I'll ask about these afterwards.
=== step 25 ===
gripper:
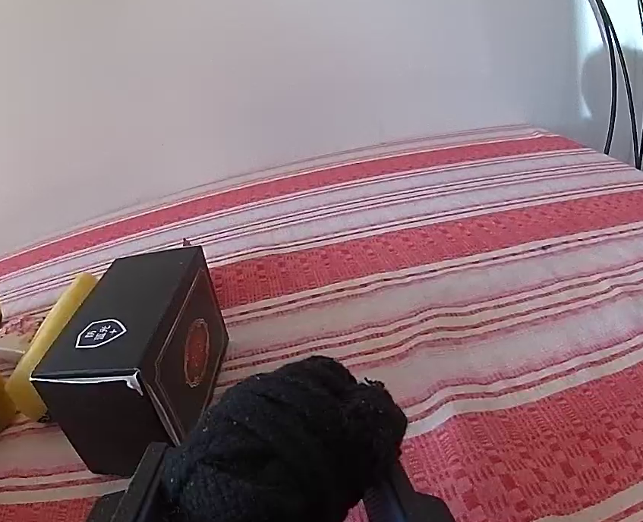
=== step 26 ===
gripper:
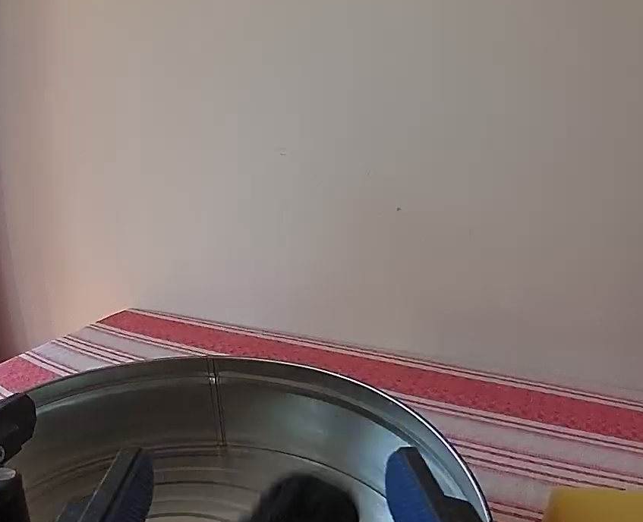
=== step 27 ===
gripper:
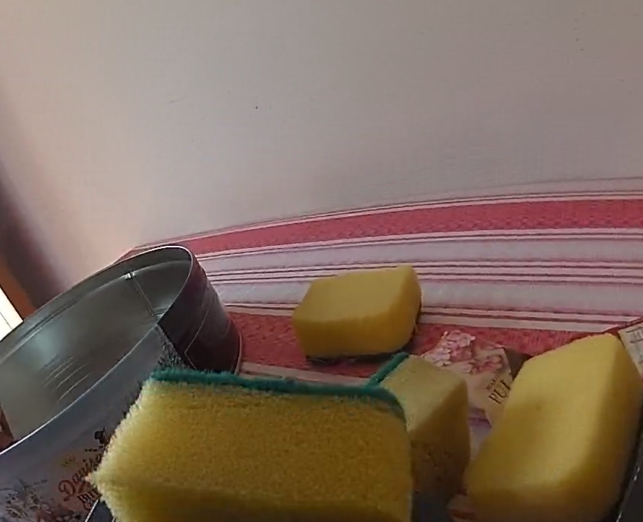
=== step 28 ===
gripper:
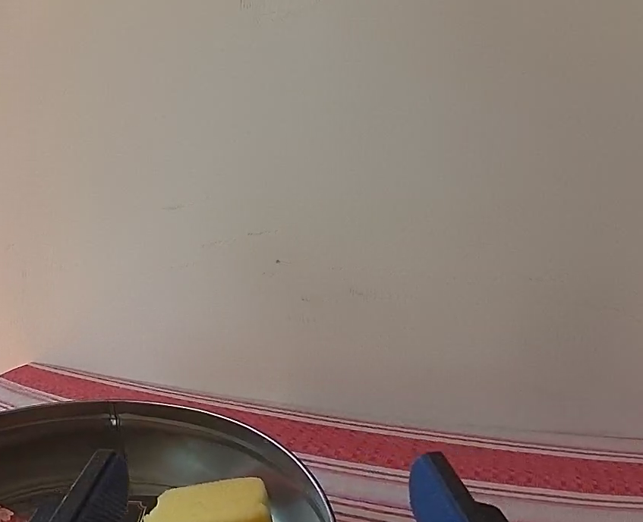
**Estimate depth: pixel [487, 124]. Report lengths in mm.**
350 millimetres

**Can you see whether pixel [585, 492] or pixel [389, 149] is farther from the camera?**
pixel [389, 149]

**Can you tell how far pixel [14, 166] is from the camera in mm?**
508 millimetres

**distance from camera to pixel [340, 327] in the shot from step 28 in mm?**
409 millimetres

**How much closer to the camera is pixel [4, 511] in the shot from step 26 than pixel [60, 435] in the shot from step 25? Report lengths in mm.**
112 millimetres

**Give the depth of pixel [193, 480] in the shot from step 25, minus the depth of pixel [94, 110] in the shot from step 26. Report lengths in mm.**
-493 millimetres

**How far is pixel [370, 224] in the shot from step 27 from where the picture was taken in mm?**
459 millimetres

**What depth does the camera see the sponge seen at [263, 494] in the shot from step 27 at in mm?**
68 millimetres

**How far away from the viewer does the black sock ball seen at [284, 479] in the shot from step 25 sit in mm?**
83 millimetres

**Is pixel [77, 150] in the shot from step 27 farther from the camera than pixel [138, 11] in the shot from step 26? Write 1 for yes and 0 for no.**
1

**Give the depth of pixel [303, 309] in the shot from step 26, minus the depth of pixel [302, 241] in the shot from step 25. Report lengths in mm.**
164 millimetres

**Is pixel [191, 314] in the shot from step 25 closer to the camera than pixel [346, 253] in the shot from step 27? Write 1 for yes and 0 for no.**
1

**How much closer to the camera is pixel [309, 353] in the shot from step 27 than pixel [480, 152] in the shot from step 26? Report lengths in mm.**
122 millimetres

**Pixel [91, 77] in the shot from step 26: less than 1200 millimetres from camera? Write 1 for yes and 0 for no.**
1

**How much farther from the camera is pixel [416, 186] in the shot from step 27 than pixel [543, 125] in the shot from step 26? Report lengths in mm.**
117 millimetres

